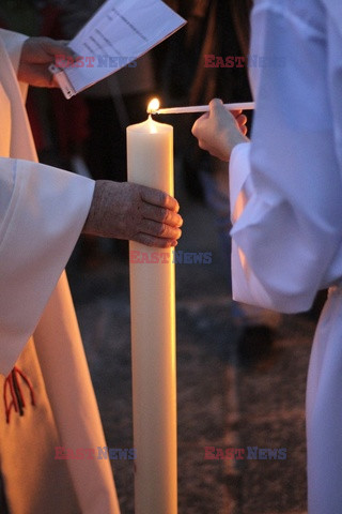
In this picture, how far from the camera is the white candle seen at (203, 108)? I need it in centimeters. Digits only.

156.7

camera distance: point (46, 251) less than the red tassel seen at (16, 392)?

yes

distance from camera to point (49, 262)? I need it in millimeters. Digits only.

1646

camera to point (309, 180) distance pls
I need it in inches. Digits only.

55.1

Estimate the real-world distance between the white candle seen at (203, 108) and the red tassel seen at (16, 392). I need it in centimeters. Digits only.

63.7

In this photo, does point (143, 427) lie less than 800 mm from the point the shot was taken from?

no

